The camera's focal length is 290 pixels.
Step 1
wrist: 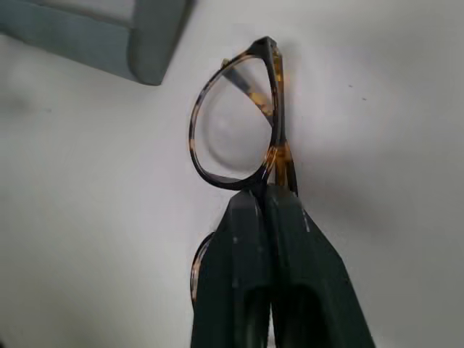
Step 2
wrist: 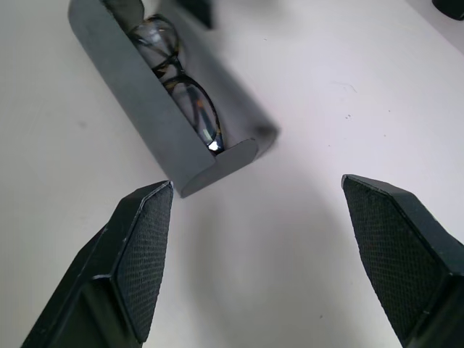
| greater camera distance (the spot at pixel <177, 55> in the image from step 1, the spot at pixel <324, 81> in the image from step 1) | the spot at pixel <177, 55> in the image from step 1 |
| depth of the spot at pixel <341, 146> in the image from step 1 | 107 mm |
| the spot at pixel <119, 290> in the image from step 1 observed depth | 143 mm |
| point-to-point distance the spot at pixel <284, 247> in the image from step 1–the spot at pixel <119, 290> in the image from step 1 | 113 mm |
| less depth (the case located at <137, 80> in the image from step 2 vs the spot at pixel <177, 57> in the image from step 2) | the case located at <137, 80> in the image from step 2 |
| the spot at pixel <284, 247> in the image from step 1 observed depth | 63 mm |
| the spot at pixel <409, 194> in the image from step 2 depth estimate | 73 mm |
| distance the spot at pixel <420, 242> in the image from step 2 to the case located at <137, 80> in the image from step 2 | 167 mm |
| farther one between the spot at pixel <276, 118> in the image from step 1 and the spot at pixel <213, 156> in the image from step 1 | the spot at pixel <213, 156> in the image from step 1 |
